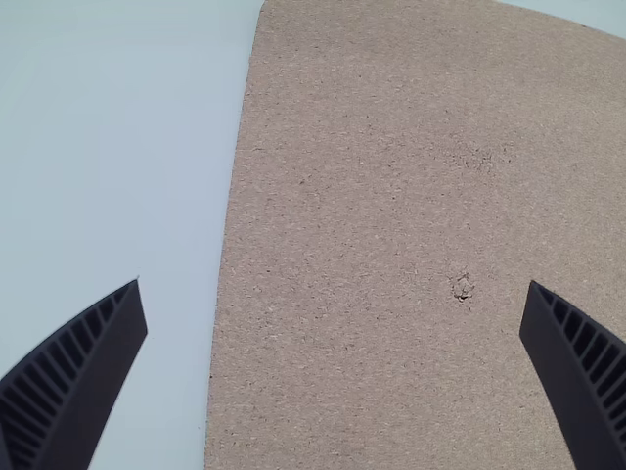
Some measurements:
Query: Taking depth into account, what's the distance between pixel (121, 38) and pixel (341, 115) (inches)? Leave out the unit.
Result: 5.8
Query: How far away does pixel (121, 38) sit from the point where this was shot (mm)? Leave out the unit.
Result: 284
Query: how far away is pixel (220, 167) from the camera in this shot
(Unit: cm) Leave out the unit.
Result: 27.2
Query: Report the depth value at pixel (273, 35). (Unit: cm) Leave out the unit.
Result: 28.9
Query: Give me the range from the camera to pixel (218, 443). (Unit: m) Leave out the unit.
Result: 0.240
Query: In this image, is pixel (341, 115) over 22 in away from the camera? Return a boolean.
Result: False
